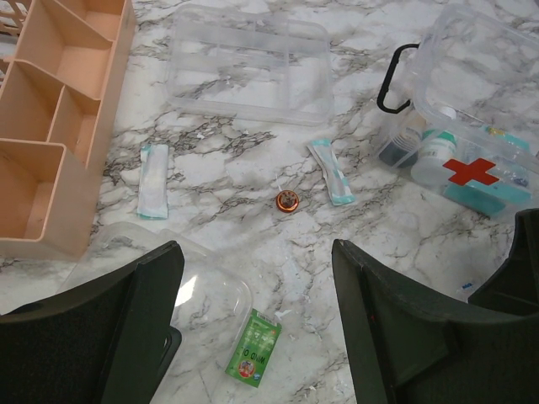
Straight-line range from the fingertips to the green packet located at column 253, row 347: nineteen centimetres.
